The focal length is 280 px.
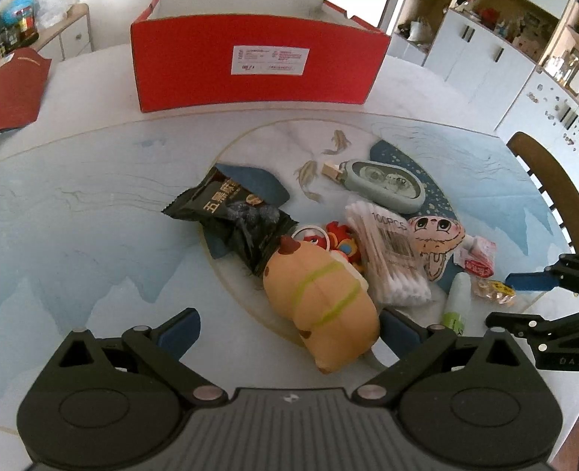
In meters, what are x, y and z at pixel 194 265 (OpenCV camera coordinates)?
(-0.063, 0.020, 0.177)

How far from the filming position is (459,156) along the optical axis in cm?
32.6

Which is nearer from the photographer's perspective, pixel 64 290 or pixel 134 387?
pixel 134 387

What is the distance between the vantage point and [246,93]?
0.28 meters

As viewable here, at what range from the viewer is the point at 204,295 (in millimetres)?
168

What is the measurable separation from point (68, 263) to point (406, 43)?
3.11 metres

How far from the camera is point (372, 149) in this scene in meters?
0.28

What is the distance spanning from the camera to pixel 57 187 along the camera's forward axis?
18.9 centimetres

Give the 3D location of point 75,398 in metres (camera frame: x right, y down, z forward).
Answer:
(-0.051, 0.038, 0.043)

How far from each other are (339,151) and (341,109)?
91 mm

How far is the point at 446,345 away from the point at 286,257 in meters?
0.09

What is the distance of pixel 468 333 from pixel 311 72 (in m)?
0.30

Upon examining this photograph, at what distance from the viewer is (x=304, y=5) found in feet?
1.15

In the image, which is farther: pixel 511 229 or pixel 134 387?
pixel 511 229

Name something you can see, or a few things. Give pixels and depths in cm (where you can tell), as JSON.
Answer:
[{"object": "cotton swab pack", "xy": [389, 263], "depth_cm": 16.6}, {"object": "open red box", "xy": [255, 70], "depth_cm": 25.8}, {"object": "wooden chair", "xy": [546, 181]}, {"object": "red folder", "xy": [17, 91]}, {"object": "mint-green case", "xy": [383, 185], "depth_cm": 23.5}, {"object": "black snack bag", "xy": [233, 218], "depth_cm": 16.8}]

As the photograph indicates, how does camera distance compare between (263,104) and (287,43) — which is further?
(263,104)

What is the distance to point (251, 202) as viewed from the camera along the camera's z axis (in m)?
0.18

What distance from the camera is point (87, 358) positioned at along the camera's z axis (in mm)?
66
